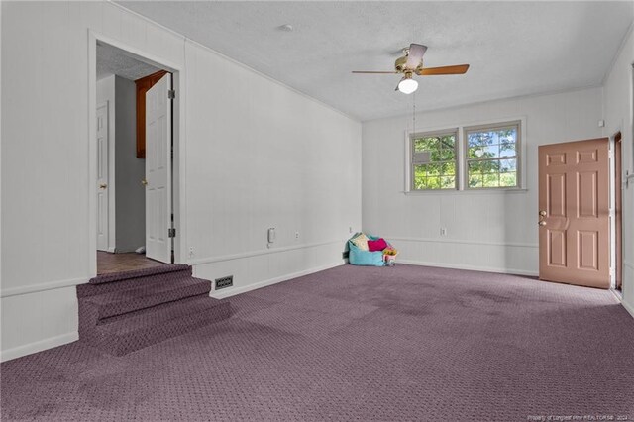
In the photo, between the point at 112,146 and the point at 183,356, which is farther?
the point at 112,146

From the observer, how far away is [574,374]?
2273mm

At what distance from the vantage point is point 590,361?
2482 mm

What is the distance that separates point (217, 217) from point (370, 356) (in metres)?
2.39

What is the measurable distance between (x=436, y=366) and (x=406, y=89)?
8.67ft

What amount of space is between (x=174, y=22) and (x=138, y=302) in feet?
8.54

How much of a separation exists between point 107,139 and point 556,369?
5842 mm

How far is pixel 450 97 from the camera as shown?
18.8 feet

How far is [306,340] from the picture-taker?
289cm

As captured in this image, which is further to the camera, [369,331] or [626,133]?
[626,133]

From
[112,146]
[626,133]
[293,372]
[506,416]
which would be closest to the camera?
[506,416]

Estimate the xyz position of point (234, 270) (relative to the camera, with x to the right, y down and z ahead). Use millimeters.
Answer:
(-992, 719, 4355)

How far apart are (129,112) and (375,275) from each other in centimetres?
441

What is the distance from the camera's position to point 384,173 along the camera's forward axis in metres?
7.05

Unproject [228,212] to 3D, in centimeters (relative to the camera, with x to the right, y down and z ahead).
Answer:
(-105, 2, 430)

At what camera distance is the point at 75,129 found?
2908mm

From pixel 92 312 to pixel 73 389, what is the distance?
765 mm

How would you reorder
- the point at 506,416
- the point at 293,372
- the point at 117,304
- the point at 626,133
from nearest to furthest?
the point at 506,416 < the point at 293,372 < the point at 117,304 < the point at 626,133

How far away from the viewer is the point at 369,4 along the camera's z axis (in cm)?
313

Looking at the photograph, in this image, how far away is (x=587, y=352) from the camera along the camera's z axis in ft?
8.66

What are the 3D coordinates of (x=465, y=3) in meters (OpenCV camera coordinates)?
(1.27, -1.78, 3.12)

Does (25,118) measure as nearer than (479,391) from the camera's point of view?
No

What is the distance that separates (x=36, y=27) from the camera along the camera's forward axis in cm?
269
